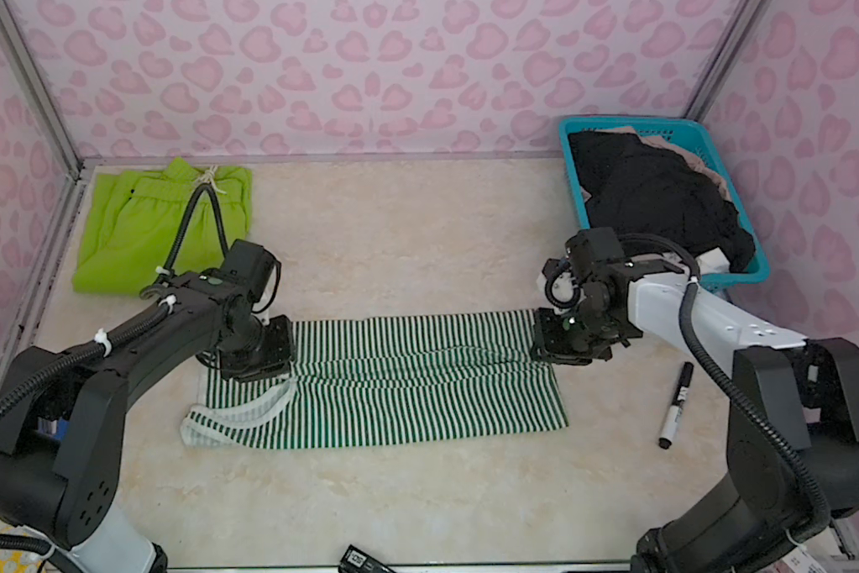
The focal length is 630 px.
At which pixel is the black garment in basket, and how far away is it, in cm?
(709, 224), 99.3 cm
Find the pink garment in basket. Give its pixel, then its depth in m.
(656, 139), 1.146 m
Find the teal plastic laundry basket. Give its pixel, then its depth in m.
(693, 139), 1.132 m
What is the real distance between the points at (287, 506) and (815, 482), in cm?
59.3
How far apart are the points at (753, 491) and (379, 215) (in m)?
0.739
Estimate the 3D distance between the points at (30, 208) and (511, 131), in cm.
91.4
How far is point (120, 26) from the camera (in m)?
1.047
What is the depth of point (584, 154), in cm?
109.7
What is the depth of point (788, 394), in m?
0.471
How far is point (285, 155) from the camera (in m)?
1.264
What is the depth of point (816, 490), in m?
0.460
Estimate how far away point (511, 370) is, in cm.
92.8
